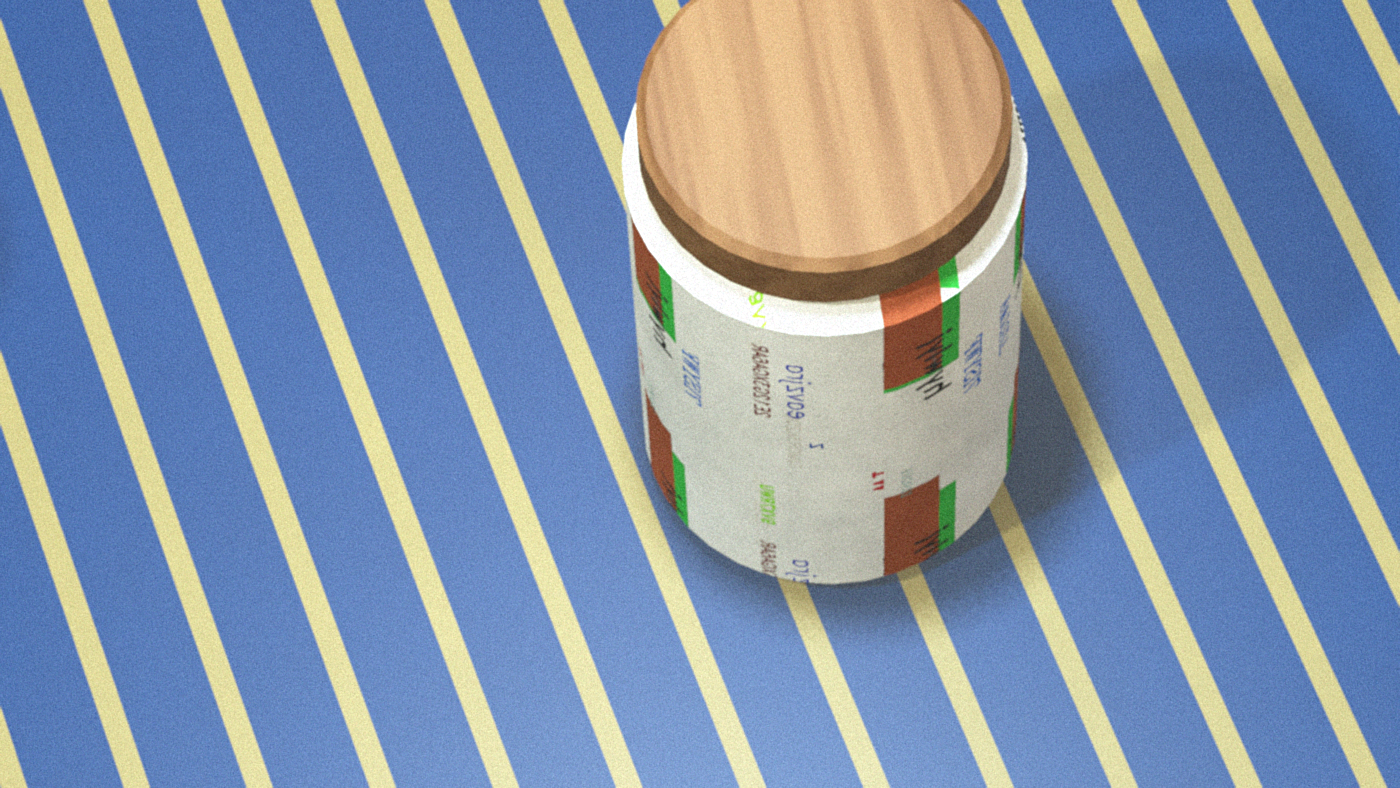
<question>I'd like to know the distance between the jar seen at (827, 277) and the point at (943, 348). A rough figure will do.</question>
<answer>About 41 mm</answer>
<question>What's the difference between how far the point at (972, 5) is and how far the jar seen at (827, 277) is from the camera? A rough figure will do.</question>
<answer>About 176 mm</answer>
<question>How far from the camera would you say the point at (1111, 684) is? A rough figure will do.</question>
<answer>About 1114 mm</answer>
